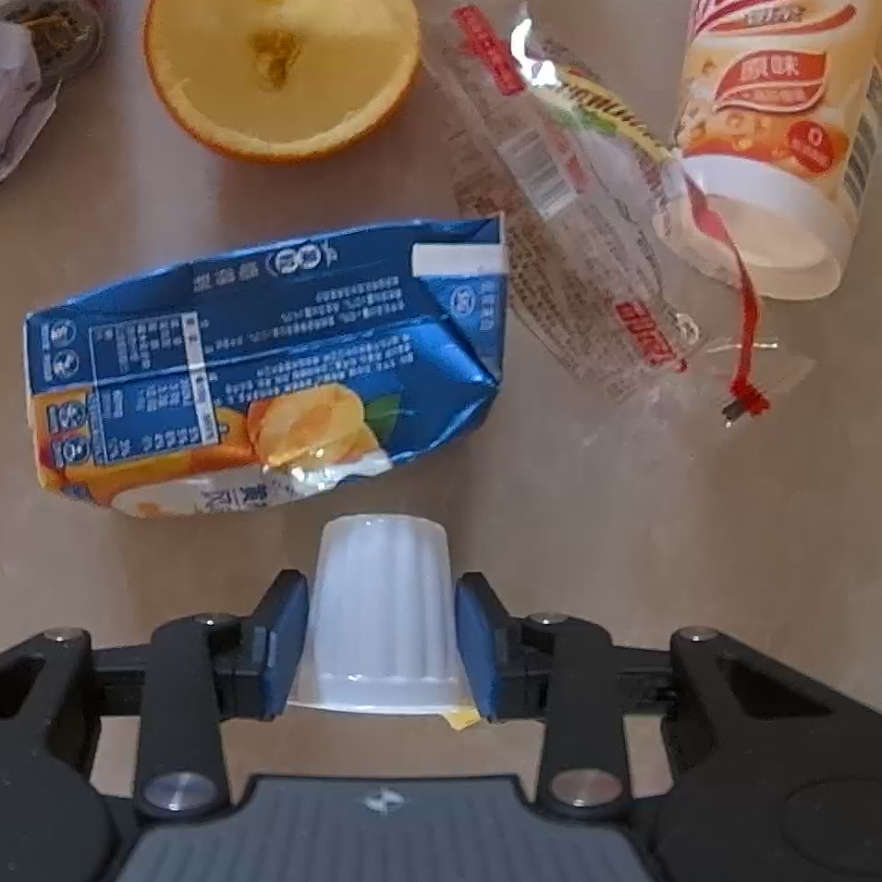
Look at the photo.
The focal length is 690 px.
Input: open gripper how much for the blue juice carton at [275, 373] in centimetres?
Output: The blue juice carton at [275, 373]: about 5.4 centimeters.
